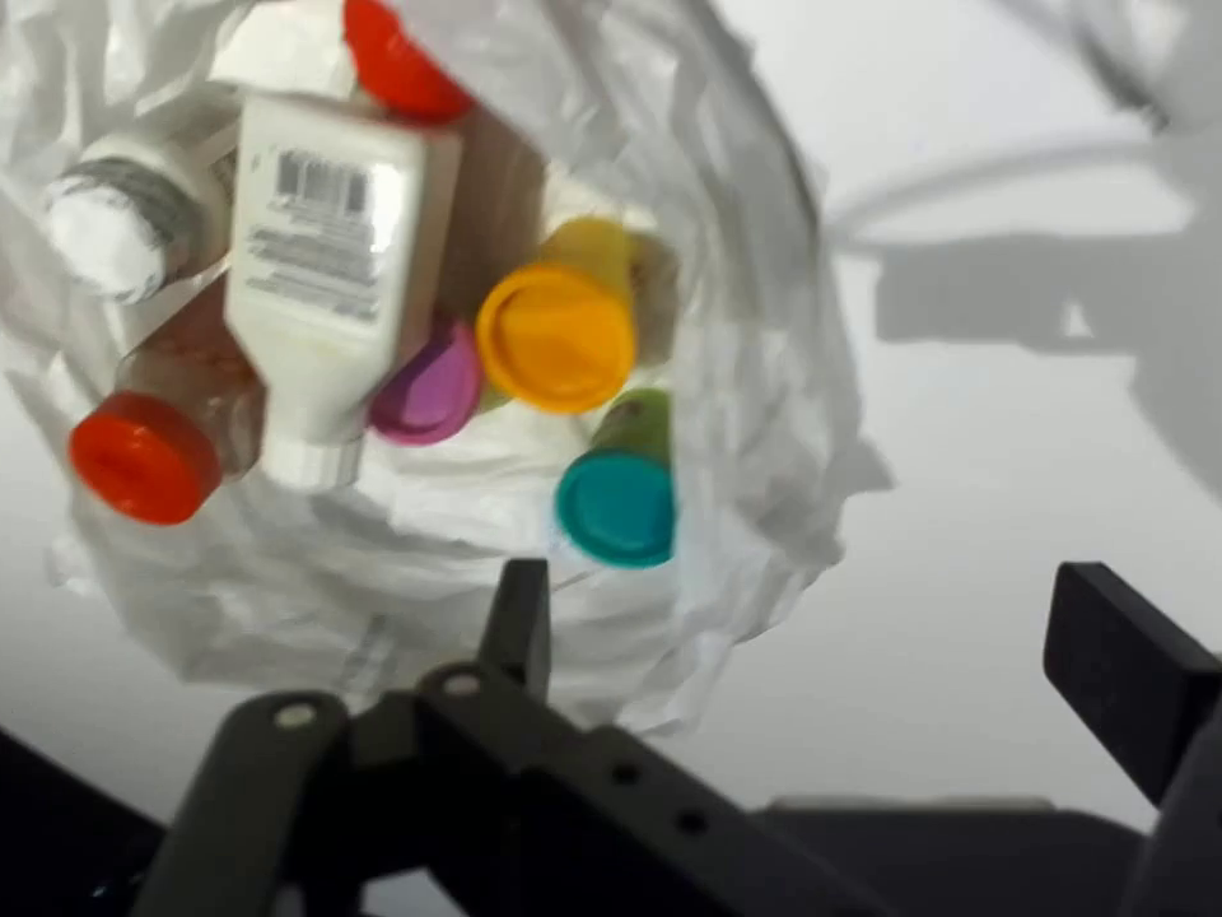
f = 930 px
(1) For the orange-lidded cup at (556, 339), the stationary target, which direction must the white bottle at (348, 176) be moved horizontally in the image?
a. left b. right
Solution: b.
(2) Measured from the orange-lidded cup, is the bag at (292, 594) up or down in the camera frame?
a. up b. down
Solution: b.
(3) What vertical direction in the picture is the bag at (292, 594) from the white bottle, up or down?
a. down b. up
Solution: a.
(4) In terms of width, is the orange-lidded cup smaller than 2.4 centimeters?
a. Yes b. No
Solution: b.
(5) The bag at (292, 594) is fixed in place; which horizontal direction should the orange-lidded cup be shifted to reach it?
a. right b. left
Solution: b.
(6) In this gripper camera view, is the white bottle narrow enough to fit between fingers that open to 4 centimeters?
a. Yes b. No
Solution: b.
